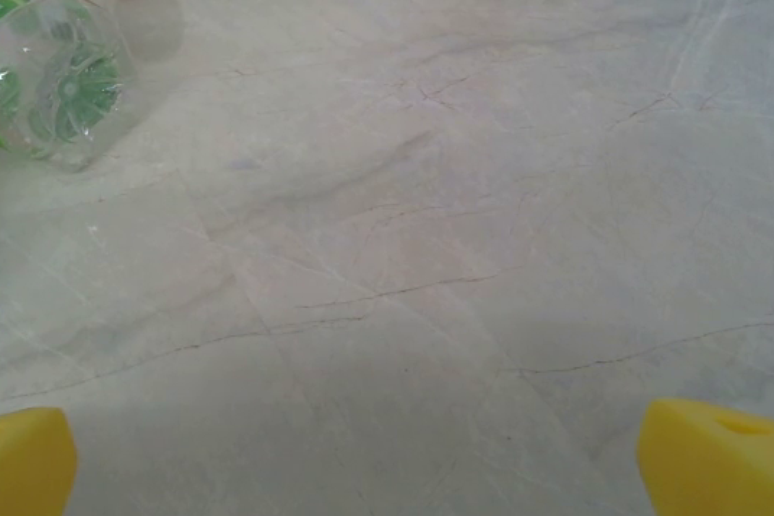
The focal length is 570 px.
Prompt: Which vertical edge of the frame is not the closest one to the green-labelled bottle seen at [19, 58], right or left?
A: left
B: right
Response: B

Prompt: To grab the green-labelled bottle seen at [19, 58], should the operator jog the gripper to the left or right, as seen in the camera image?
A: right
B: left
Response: B

